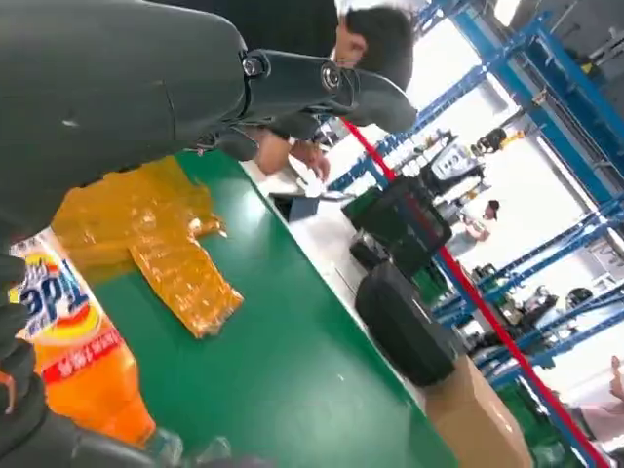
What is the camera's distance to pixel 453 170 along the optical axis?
3041mm

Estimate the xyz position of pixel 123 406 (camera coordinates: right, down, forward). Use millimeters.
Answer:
(-125, 114, 276)

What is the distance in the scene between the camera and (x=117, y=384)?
0.275 m

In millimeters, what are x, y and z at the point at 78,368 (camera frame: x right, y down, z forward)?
(-146, 84, 260)

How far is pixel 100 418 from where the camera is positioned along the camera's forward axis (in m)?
0.262

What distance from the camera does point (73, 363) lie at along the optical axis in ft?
0.849

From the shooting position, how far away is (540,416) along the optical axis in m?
2.461

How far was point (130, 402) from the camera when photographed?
0.922 ft

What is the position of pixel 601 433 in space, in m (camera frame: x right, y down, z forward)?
(2.062, 1.423, 2.901)

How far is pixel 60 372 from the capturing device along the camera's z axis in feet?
0.828

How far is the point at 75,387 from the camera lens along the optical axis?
255mm

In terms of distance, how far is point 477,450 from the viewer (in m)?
0.821
